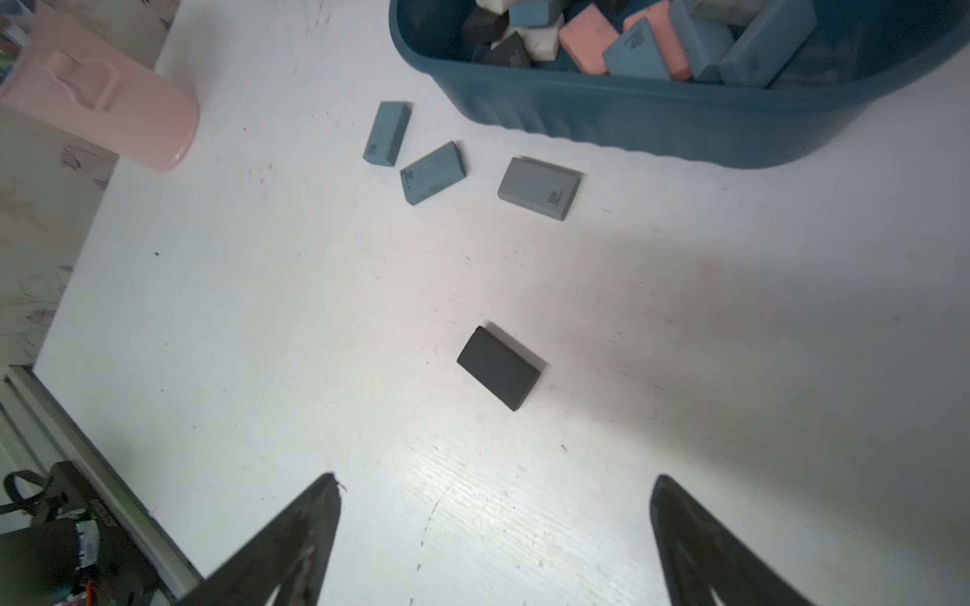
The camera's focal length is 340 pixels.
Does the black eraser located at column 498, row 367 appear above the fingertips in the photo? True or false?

True.

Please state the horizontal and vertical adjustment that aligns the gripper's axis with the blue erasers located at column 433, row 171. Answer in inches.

1.5 inches left, 2.3 inches up.

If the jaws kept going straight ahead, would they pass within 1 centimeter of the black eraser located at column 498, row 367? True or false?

False.

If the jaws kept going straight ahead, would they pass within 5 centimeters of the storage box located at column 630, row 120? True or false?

False.

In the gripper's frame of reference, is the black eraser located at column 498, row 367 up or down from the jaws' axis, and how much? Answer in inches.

1.2 inches down.

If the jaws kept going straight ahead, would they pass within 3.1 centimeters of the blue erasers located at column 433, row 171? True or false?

False.

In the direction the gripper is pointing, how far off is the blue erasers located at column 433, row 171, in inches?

7.1 inches.

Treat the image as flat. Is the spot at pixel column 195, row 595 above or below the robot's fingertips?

Below.

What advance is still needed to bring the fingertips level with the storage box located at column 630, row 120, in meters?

0.115 meters.

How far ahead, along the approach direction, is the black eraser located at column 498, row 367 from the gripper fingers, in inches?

3.7 inches.

